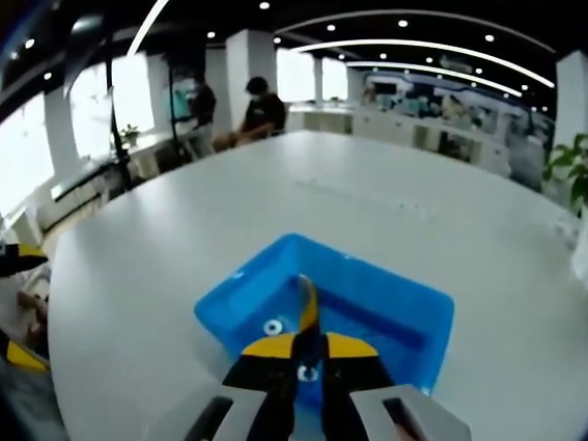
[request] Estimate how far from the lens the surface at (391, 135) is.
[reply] 2085 millimetres.
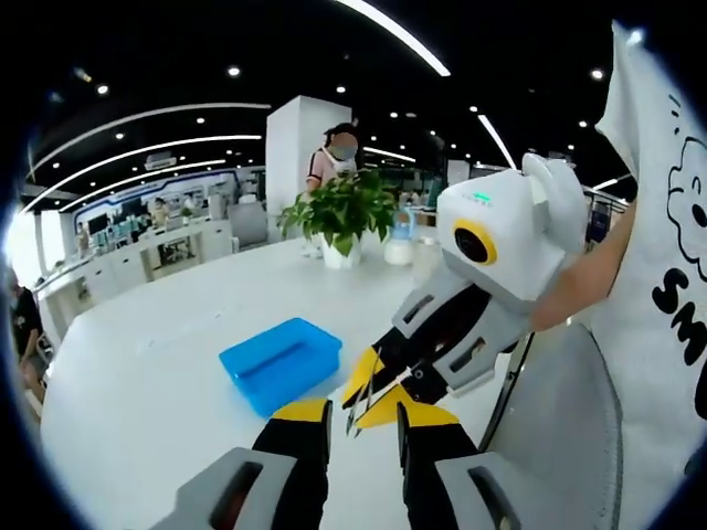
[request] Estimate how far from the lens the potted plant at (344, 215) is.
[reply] 639 millimetres.
